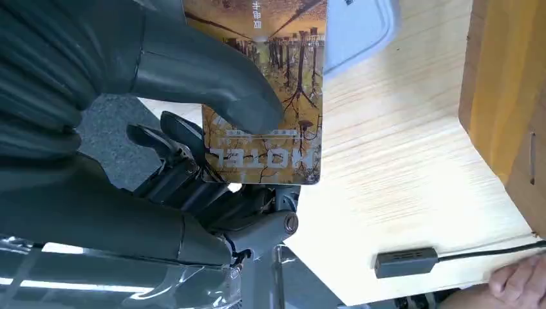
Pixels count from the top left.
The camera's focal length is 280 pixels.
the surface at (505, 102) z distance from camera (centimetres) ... 15
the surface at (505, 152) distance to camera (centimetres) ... 16
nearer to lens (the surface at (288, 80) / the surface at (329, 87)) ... surface at (288, 80)
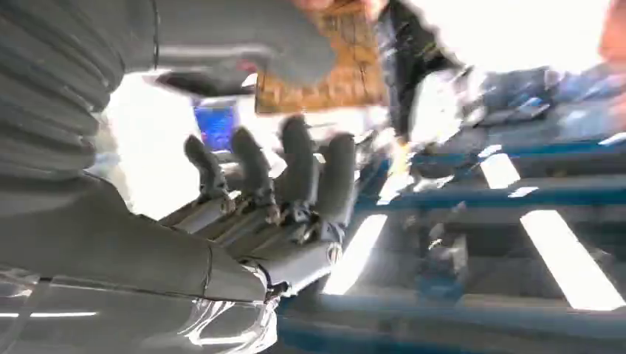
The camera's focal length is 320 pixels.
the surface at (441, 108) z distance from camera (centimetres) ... 160
